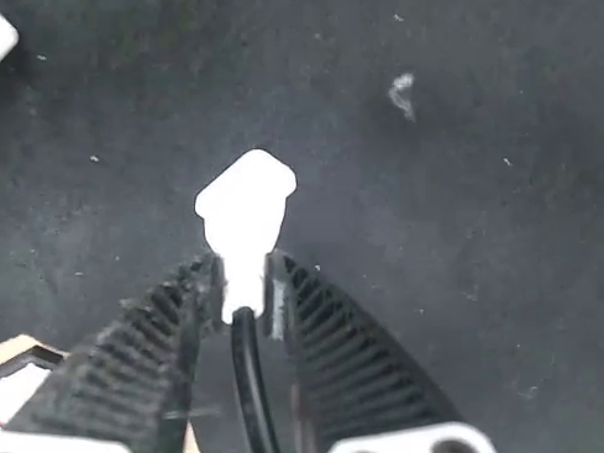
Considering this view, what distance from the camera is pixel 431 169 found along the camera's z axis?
213 mm

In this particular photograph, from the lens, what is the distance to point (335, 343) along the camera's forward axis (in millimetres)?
101

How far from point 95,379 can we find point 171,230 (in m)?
0.132

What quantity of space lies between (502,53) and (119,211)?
151 mm

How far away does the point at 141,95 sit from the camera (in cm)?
19.5

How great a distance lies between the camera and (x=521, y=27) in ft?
0.635

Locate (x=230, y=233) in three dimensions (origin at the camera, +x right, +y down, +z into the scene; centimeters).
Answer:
(-1.7, 0.2, 12.9)

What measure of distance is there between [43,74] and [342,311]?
145mm

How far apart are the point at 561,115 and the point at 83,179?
17.8cm

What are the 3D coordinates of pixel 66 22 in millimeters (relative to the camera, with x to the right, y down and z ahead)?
(-80, -69, 183)

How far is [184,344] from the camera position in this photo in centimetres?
10.0

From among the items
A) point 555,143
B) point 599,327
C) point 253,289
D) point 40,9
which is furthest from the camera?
point 599,327

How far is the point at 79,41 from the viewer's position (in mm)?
186

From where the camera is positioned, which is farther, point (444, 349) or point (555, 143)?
point (444, 349)

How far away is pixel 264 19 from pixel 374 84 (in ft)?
0.147

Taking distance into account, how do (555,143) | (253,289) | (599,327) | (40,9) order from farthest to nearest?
(599,327)
(555,143)
(40,9)
(253,289)

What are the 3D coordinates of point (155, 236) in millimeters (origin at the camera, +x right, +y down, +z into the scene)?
(-58, 4, 218)

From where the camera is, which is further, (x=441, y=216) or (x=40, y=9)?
(x=441, y=216)

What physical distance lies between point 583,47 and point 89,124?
0.176 m

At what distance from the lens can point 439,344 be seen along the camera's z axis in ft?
0.815

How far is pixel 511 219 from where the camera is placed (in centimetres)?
22.4

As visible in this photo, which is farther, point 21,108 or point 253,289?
point 21,108

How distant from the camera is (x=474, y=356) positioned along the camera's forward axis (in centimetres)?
25.2
